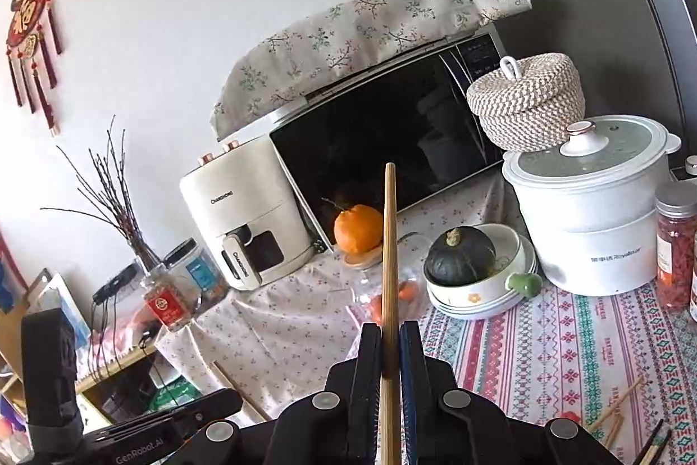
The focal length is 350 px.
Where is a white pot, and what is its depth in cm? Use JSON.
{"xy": [584, 195], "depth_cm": 32.0}
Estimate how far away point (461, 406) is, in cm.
7.6
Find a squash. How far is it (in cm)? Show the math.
Location: (463, 253)
Endpoints: (425, 262), (494, 250)
Size in the image = √((494 - 425)² + (262 - 250)²) = 70 px
Actual size ≈ 10.0 cm
Depth = focal length · actual size / size in the image = 350 · 10.0 / 70 = 50.0 cm
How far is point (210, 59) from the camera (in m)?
0.740
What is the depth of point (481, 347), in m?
0.435
